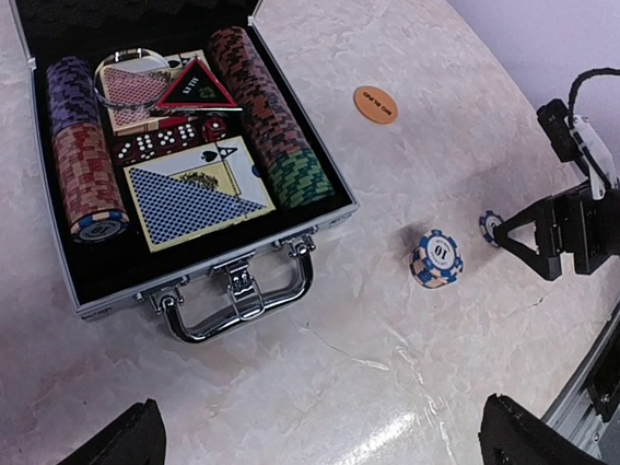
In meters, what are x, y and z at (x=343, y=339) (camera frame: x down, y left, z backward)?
(0.077, -0.024, -0.272)

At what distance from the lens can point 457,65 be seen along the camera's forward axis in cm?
47.5

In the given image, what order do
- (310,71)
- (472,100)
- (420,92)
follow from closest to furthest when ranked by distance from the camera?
(310,71) < (420,92) < (472,100)

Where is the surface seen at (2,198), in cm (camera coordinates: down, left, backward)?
(-2.5, 22.6, -22.1)

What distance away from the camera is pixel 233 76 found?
284 mm

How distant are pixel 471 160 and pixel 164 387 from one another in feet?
1.221

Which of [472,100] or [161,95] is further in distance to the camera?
[472,100]

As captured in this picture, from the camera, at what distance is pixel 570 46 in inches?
18.48

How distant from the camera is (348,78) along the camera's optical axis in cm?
38.2

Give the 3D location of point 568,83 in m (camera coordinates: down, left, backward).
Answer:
(-0.241, -0.415, -0.495)

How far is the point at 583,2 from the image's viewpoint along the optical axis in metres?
0.418

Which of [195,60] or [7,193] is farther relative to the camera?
[195,60]

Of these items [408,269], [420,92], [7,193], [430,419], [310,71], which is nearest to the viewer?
[7,193]

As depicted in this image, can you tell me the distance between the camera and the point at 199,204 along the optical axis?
247mm

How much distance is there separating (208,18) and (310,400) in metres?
0.320

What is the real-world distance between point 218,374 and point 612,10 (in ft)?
2.231

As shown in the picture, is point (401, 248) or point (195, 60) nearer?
point (195, 60)

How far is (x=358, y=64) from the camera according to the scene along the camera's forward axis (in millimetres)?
398

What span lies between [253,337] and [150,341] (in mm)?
69

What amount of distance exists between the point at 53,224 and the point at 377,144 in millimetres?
282

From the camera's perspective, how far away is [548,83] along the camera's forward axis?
1.726 feet

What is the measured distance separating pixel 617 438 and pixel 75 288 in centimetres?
57.8

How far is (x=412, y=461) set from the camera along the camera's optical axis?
0.820 ft
